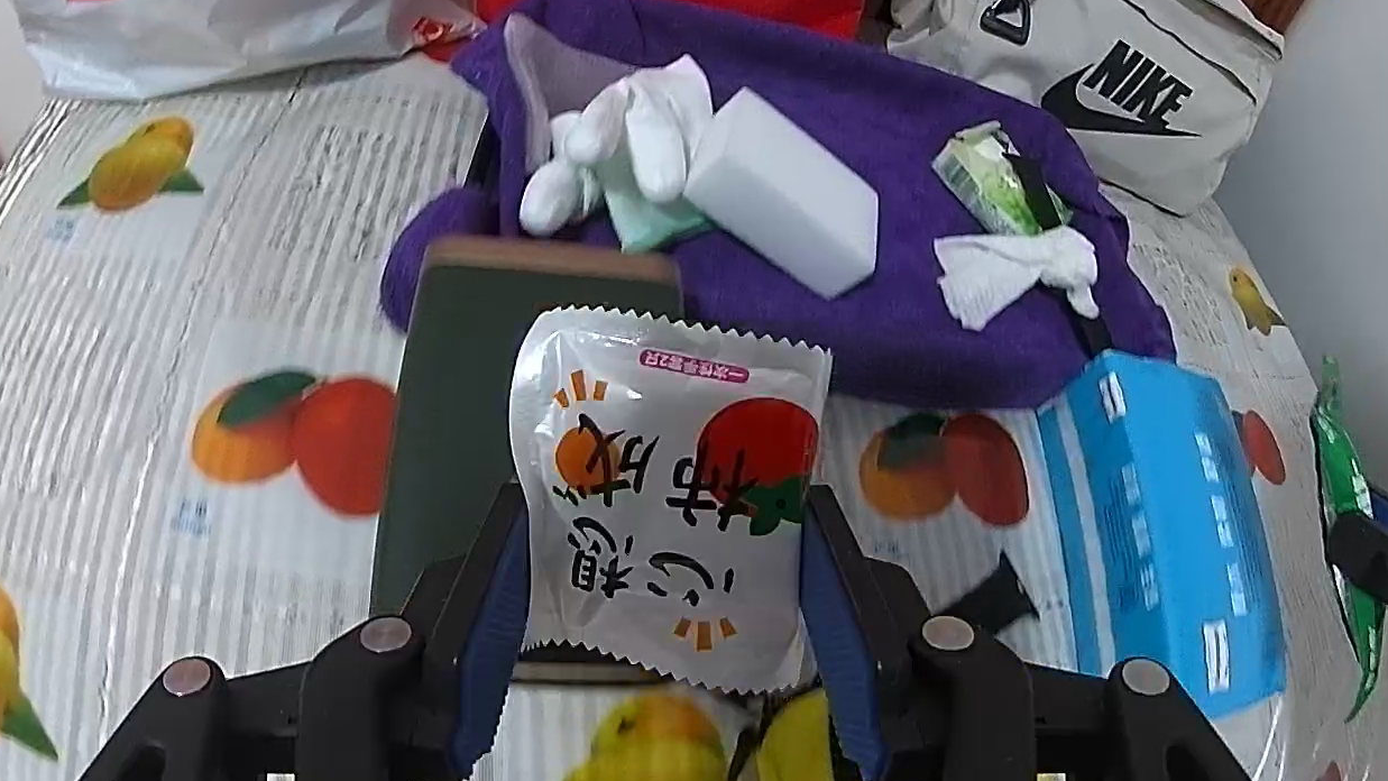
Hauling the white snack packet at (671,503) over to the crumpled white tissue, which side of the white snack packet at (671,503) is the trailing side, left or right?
left
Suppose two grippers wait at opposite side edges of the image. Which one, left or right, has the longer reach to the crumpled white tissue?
left
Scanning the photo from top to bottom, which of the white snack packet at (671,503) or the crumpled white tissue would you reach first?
the crumpled white tissue
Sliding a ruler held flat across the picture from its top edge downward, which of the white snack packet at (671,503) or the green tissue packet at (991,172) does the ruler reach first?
the green tissue packet
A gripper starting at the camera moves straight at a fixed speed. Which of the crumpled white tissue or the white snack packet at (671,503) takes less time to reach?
the white snack packet
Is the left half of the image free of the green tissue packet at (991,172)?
yes
